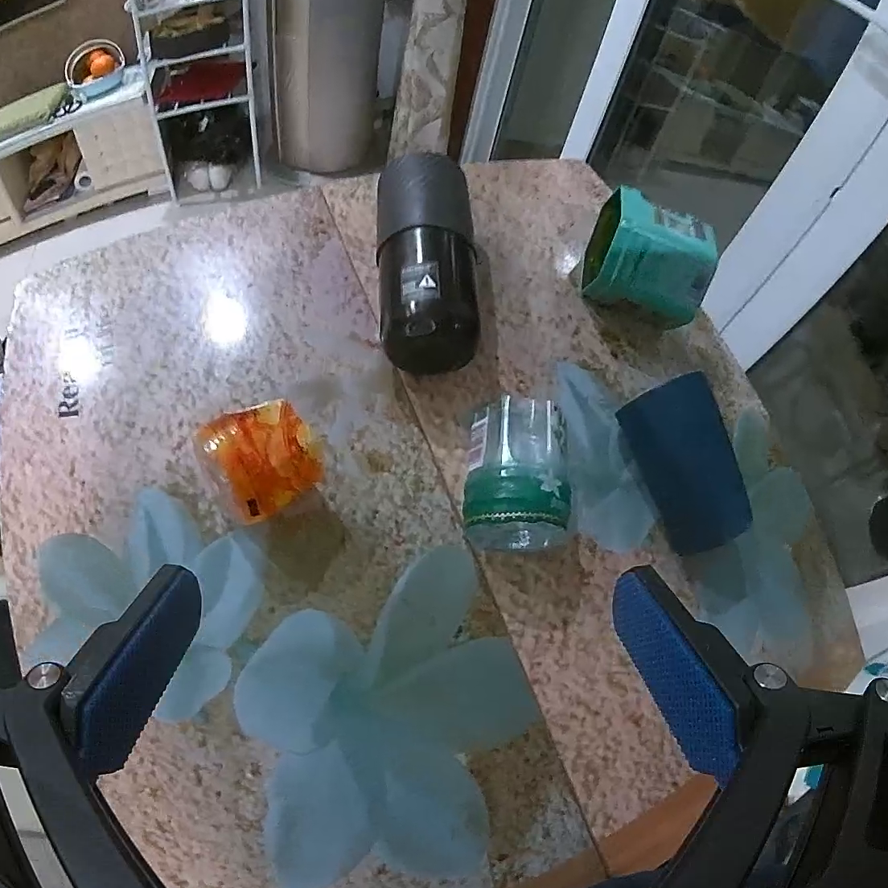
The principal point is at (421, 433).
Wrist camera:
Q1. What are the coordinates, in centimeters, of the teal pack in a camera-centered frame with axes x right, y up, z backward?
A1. (18.6, 13.6, -34.2)

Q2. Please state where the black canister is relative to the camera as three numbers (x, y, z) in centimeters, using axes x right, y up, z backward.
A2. (0.7, 11.0, -31.9)

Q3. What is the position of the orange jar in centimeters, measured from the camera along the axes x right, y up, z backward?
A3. (-8.3, -1.6, -25.7)

